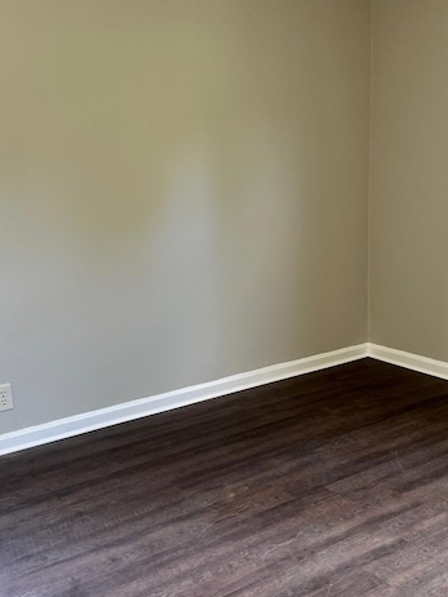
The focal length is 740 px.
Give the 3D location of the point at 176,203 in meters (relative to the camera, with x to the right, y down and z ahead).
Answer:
(-0.25, -0.49, 3.93)

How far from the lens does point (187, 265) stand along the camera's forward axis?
13.2 ft

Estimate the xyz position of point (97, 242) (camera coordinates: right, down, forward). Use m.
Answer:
(-0.62, -0.27, 3.71)

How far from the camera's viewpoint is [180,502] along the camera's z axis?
9.95ft

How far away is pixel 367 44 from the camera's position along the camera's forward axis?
4.51 meters

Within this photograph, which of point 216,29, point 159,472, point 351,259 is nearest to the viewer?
point 159,472

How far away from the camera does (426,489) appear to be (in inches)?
119

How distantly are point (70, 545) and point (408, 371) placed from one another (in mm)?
2545

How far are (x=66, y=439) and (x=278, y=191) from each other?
5.92ft

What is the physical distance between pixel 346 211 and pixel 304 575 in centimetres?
265

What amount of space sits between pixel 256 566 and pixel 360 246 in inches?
104

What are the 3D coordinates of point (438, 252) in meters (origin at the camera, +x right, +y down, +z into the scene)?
(1.27, -0.27, 4.32)

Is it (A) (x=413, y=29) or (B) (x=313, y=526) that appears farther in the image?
(A) (x=413, y=29)

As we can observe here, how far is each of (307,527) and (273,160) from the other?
7.24ft

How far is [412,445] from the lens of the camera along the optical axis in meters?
3.46

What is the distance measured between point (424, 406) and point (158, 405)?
4.75ft

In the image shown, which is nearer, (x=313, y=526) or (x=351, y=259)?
(x=313, y=526)

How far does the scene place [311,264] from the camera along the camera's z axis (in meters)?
4.51

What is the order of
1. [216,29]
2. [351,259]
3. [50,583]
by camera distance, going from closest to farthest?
[50,583] → [216,29] → [351,259]

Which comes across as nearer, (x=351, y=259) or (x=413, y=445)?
(x=413, y=445)

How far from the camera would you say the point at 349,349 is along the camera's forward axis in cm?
480

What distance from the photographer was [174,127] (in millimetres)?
3864

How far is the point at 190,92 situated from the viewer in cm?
389
